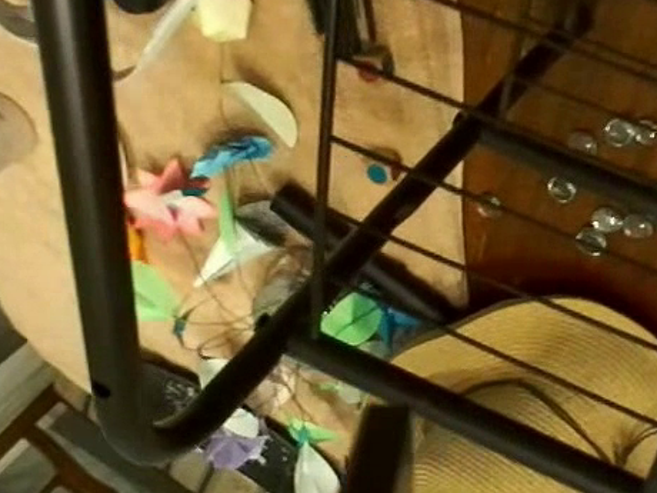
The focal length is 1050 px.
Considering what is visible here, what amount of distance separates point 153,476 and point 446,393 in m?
1.673

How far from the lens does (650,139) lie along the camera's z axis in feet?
2.074

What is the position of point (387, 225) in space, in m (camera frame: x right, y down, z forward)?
(0.027, -0.009, 0.467)

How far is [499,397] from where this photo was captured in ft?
2.427

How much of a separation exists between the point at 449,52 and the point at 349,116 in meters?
0.101

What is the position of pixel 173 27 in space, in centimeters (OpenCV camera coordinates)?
(-9.9, -14.3, 73.1)

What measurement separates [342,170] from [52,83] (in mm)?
539

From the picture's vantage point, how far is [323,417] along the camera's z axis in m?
0.909

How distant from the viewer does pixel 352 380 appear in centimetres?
39.6

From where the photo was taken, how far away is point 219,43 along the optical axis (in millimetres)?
768

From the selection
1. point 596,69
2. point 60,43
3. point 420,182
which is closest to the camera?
point 60,43

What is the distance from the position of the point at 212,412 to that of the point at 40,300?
31.05 inches

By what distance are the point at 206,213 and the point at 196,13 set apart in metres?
0.181

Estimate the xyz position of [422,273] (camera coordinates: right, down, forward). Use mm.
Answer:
(72, 21, 800)

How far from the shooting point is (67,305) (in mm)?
1098

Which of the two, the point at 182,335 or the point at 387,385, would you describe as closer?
the point at 387,385

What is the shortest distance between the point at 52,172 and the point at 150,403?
2.291ft

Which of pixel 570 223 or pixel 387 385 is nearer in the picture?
pixel 387 385

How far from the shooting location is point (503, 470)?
734 millimetres

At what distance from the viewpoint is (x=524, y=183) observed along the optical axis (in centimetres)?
70.5

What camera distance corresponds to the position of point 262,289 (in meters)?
0.854

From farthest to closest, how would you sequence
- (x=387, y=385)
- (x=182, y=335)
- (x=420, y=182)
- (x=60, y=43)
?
(x=182, y=335) → (x=420, y=182) → (x=387, y=385) → (x=60, y=43)

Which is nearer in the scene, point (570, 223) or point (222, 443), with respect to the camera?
point (570, 223)
